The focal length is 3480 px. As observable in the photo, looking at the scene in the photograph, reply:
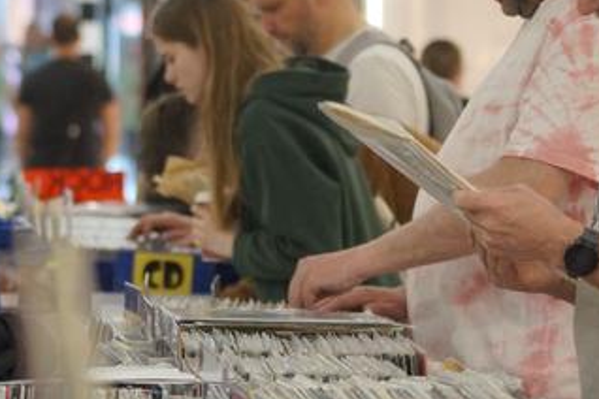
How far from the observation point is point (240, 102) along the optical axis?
29.7 feet

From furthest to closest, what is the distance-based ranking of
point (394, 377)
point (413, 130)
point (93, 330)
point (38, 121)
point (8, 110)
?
point (8, 110) > point (38, 121) > point (413, 130) > point (93, 330) > point (394, 377)

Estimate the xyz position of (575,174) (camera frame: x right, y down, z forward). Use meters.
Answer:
(0.48, -0.04, 6.09)

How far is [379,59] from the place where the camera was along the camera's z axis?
29.3 feet

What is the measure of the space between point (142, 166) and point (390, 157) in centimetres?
700

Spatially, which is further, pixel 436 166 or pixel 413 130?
pixel 413 130

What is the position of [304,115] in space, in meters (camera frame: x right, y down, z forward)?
(0.01, -0.19, 7.97)

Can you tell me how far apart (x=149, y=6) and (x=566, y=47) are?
11.7m

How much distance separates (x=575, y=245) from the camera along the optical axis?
4.74m

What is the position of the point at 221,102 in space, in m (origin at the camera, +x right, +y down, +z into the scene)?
(-0.20, -0.25, 9.09)

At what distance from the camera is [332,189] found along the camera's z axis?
801 centimetres

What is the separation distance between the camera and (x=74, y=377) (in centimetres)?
310

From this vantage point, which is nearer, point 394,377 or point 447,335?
point 394,377

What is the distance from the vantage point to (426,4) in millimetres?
17049

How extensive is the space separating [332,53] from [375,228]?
1.01 metres

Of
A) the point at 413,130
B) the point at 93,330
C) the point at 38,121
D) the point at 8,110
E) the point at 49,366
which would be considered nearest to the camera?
the point at 49,366

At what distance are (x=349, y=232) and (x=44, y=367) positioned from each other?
15.2 feet

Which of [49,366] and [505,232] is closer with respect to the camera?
[49,366]

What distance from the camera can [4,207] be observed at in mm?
11061

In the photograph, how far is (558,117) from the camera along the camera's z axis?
6.05m

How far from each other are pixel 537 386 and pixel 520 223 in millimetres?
1380

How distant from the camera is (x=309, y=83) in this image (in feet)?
25.9

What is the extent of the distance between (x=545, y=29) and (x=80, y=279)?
2852 mm
